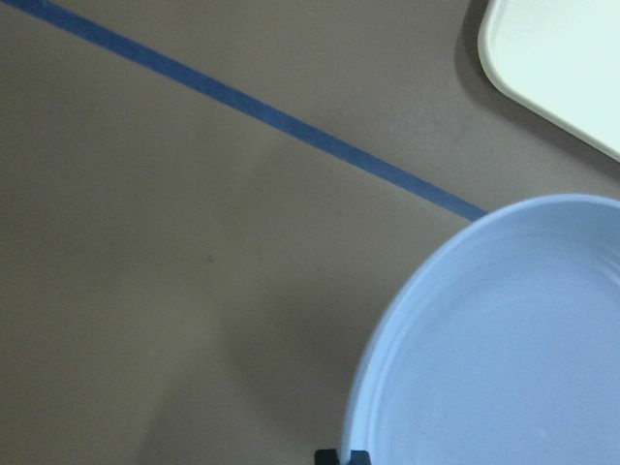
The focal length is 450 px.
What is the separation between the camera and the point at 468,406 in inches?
7.18

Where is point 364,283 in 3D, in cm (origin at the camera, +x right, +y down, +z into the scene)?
(2.9, 2.6, 24.3)

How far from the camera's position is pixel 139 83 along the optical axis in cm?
21.6

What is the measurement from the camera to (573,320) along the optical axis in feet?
0.647

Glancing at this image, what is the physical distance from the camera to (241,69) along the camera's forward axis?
0.228m

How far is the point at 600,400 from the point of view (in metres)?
0.193

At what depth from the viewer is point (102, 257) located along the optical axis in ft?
0.684

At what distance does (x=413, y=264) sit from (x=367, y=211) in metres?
0.040

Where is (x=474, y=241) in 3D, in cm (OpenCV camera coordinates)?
(6.8, 0.3, 18.7)

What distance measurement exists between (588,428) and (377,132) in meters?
0.171

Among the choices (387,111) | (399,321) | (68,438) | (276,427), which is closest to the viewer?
(399,321)

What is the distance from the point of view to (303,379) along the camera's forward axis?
0.762 feet

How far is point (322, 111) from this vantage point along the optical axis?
23.8 centimetres

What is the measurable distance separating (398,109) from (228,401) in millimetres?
178

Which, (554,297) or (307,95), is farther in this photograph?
(307,95)

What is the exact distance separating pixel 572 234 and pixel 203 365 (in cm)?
17.9

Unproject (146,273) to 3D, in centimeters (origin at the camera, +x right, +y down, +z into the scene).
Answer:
(-7.7, 1.8, 21.3)

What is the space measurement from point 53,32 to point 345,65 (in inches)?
5.57

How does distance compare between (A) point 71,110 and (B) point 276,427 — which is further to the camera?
(B) point 276,427

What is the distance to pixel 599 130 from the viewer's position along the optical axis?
285mm

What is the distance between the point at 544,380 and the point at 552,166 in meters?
0.144

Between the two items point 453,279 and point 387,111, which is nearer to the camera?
point 453,279

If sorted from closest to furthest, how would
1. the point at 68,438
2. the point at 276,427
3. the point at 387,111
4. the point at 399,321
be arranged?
the point at 399,321, the point at 68,438, the point at 276,427, the point at 387,111
